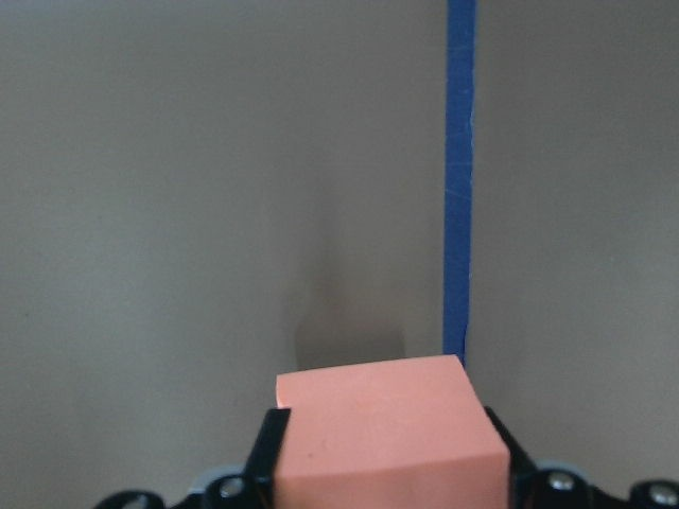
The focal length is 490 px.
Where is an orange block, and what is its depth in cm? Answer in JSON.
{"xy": [389, 434], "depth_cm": 13.6}
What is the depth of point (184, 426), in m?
0.189
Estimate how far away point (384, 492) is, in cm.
12.4
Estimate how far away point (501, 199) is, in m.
0.178
